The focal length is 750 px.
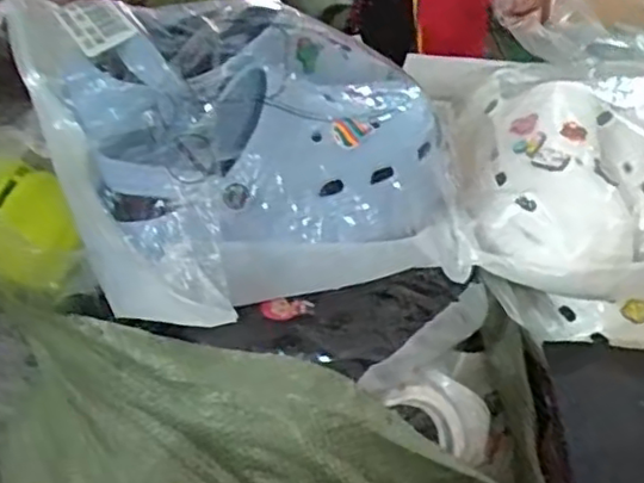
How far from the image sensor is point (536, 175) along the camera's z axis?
0.56 m

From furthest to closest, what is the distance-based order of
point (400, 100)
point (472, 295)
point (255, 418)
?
point (472, 295), point (400, 100), point (255, 418)

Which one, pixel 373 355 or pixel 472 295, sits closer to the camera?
pixel 373 355

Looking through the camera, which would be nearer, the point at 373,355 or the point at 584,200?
the point at 373,355

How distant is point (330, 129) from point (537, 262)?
17.8cm

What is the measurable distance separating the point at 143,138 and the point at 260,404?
18.0cm

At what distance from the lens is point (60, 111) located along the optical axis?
48.6 cm

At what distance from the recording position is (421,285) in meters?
0.54

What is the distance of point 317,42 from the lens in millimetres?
524

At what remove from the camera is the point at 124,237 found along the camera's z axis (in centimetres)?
43.6

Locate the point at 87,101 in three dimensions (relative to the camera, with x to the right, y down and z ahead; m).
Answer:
(-0.152, -0.091, 0.481)

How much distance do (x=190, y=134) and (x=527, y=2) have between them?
2.478 ft

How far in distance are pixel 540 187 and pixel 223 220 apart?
0.792 ft

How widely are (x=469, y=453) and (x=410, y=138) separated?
0.22m

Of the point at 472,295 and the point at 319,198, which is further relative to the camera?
the point at 472,295

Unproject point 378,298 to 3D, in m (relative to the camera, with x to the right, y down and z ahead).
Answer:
(0.039, 0.040, 0.520)

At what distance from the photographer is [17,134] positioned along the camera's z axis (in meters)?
0.52

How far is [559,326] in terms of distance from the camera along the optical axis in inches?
25.12

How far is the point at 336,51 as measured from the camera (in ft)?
1.79

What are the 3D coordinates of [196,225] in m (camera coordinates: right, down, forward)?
(-0.074, -0.009, 0.437)

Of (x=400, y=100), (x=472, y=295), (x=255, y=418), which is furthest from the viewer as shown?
(x=472, y=295)

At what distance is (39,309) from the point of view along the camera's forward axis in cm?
48.9

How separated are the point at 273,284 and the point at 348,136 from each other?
10.7 centimetres
